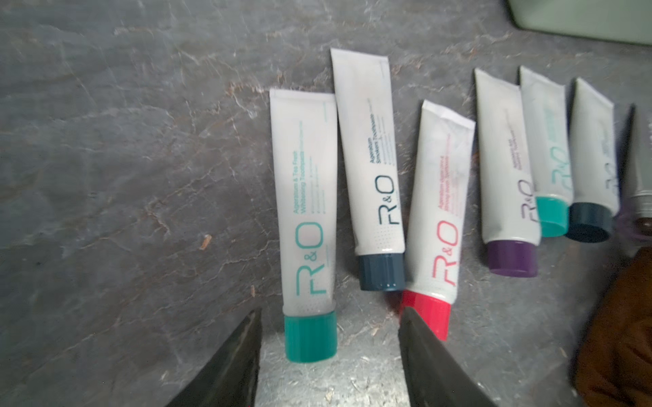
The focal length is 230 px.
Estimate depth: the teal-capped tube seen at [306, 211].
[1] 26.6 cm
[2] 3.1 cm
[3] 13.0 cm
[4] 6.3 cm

[3] 13.0 cm

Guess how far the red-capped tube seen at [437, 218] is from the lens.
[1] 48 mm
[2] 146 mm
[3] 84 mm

[2] 146 mm

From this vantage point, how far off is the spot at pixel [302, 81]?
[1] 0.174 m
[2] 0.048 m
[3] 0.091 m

[1] 0.174 m

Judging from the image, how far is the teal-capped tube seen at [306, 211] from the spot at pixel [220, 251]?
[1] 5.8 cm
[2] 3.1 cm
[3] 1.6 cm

[1] 5.8 cm

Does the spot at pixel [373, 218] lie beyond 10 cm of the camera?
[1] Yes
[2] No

[1] Yes

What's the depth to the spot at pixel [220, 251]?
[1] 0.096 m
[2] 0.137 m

[2] 0.137 m

